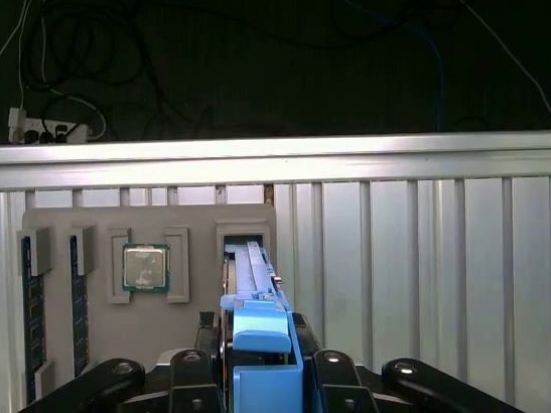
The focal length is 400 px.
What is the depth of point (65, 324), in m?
0.32
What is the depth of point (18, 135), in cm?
113.9
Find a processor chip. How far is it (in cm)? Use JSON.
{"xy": [144, 261], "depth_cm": 31.0}
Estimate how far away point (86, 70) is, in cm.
116.0
